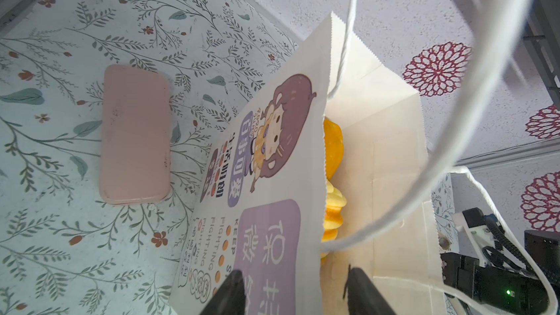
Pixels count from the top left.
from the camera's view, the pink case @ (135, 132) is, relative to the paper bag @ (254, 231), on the left.
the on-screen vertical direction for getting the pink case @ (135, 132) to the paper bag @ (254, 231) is down
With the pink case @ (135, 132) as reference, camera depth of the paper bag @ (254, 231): closer.
